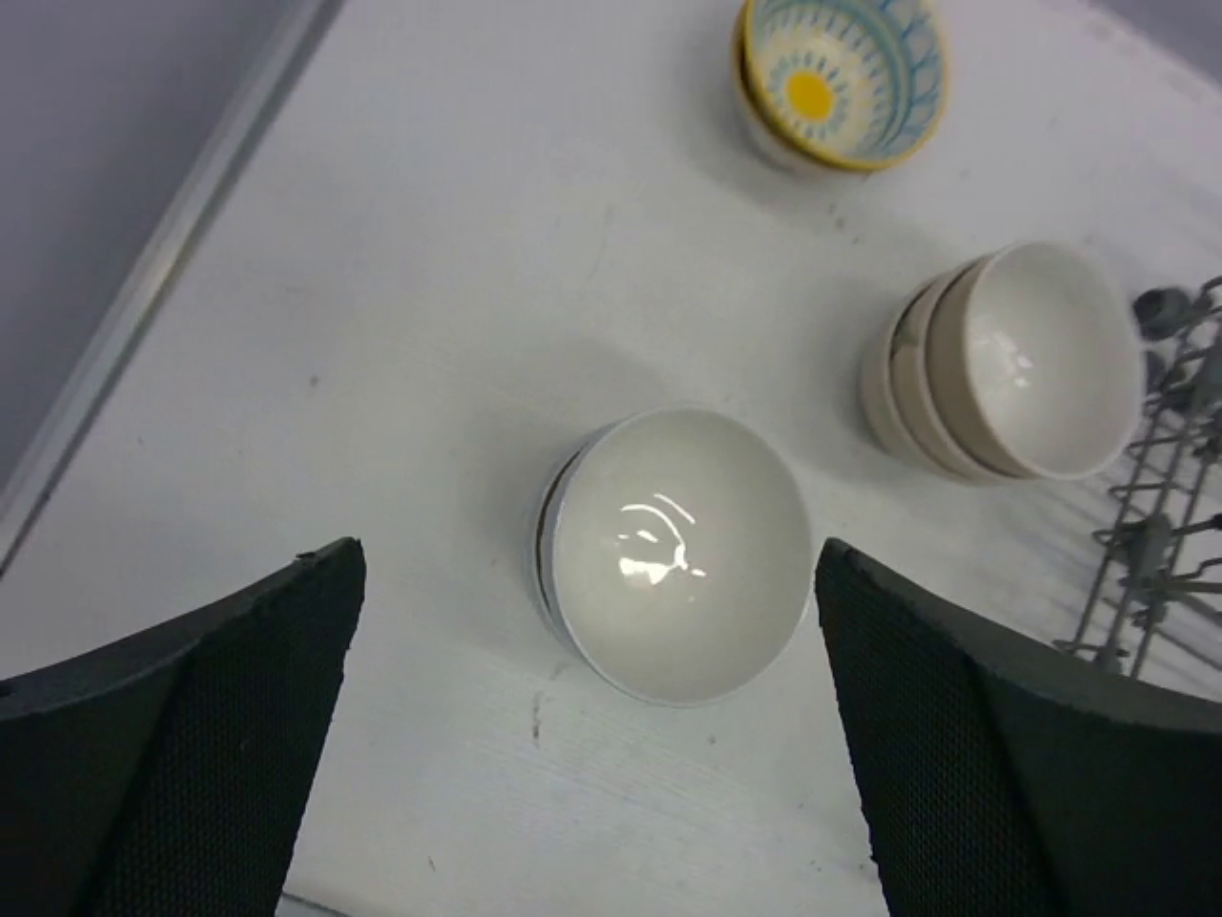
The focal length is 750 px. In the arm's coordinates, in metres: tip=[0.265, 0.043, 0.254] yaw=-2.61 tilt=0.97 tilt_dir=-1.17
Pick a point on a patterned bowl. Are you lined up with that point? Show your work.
Patterned bowl: pixel (846, 75)
Spot straight below the gripper: (507, 563)
Error right in the image ≈ 0.184 m
Error up in the image ≈ 0.280 m
Image right, in the arm's axes = (cos(yaw), sin(yaw)) = (cos(-2.61), sin(-2.61)) = (-0.862, -0.507)
Image up, in the arm's axes = (-sin(yaw), cos(yaw)) = (0.507, -0.862)
Move = error right · image right + error up · image up = 0.184 · (-0.862, -0.507) + 0.280 · (0.507, -0.862) = (-0.017, -0.335) m
Target = tip + move = (0.265, 0.043) + (-0.017, -0.335) = (0.248, -0.292) m
Length of the move = √((-0.017)² + (-0.335)²) = 0.335 m
Lined up (within 0.02 m)? 0.335 ≥ 0.02, so no
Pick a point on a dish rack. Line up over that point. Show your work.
Dish rack: pixel (1152, 572)
Spot straight below the gripper: (507, 563)
Error right in the image ≈ 0.340 m
Error up in the image ≈ -0.002 m
Image right, in the arm's axes = (cos(yaw), sin(yaw)) = (cos(-2.61), sin(-2.61)) = (-0.862, -0.507)
Image up, in the arm's axes = (-sin(yaw), cos(yaw)) = (0.507, -0.862)
Move = error right · image right + error up · image up = 0.340 · (-0.862, -0.507) + (-0.002) · (0.507, -0.862) = (-0.294, -0.171) m
Target = tip + move = (0.265, 0.043) + (-0.294, -0.171) = (-0.029, -0.128) m
Length of the move = √((-0.294)² + (-0.171)²) = 0.340 m
Already lined up (within 0.02 m)? 0.340 ≥ 0.02, so no
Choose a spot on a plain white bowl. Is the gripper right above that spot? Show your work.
Plain white bowl: pixel (909, 383)
Spot straight below the gripper: (507, 563)
Error right in the image ≈ 0.187 m
Error up in the image ≈ 0.089 m
Image right, in the arm's axes = (cos(yaw), sin(yaw)) = (cos(-2.61), sin(-2.61)) = (-0.862, -0.507)
Image up, in the arm's axes = (-sin(yaw), cos(yaw)) = (0.507, -0.862)
Move = error right · image right + error up · image up = 0.187 · (-0.862, -0.507) + 0.089 · (0.507, -0.862) = (-0.116, -0.172) m
Target = tip + move = (0.265, 0.043) + (-0.116, -0.172) = (0.149, -0.129) m
Length of the move = √((-0.116)² + (-0.172)²) = 0.207 m
Lined up (within 0.02 m)? 0.207 ≥ 0.02, so no
